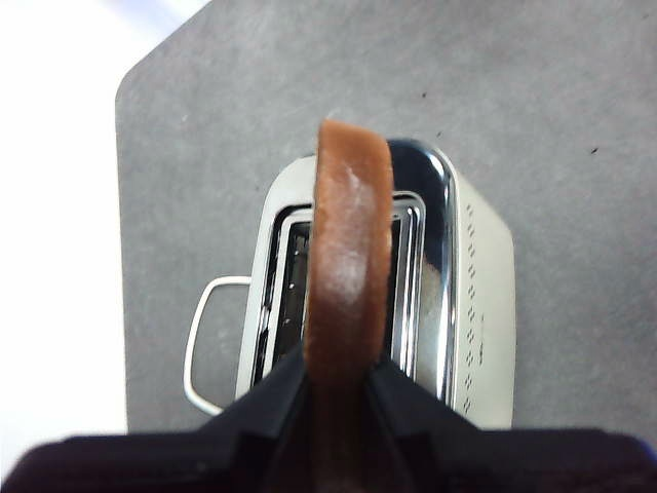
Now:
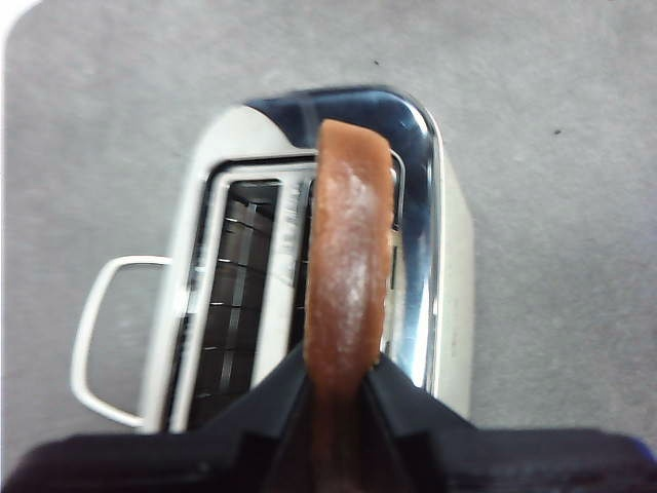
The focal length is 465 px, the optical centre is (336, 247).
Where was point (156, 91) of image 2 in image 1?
[238, 134]
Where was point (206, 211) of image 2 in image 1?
[276, 246]
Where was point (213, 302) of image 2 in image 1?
[284, 319]
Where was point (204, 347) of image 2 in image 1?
[277, 357]
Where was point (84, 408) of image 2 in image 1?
[192, 406]
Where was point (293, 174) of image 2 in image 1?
hidden
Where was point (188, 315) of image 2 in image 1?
[267, 330]
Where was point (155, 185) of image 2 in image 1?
[240, 215]
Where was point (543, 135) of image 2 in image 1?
[581, 154]
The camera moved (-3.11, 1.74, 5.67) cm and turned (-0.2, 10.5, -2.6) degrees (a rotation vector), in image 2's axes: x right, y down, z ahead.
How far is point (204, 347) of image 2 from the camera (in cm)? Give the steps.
In image 1: (277, 357)
Lens distortion: small
Corrected for the turn = (277, 357) rotated by (0.2, -10.5, 2.6) degrees = (182, 355)
Shift in x = 182 - 204 = -22 px
Pixels from centre = 182 - 336 = -154 px
Depth = (focal length * move right - pixels from centre * move ahead) / shift = (465 * (-3.11) - (-154) * 5.67) / (-22) = (-1446.15 - (-873.18)) / (-22) = -572.97 / (-22) = 26.0 cm
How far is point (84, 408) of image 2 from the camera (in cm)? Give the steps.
In image 1: (192, 406)
Lens distortion: small
Corrected for the turn = (192, 406) rotated by (0.2, -10.5, 2.6) degrees = (84, 408)
Shift in x = 84 - 84 = 0 px, too small to triangulate
Depth by eye: about 49.8 cm
